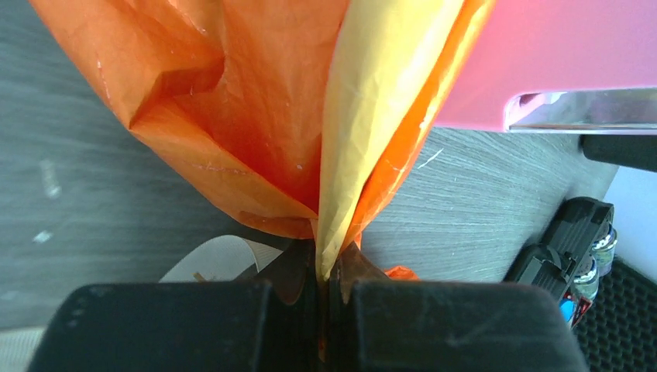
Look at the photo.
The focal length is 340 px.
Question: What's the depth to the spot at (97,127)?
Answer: 9.5 centimeters.

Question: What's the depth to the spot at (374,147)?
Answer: 8.7 centimeters.

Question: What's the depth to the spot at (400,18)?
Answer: 7.2 centimeters.

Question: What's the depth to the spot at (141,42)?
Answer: 8.1 centimeters.

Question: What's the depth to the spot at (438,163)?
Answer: 22.0 centimeters.

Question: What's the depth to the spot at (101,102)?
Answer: 9.3 centimeters.

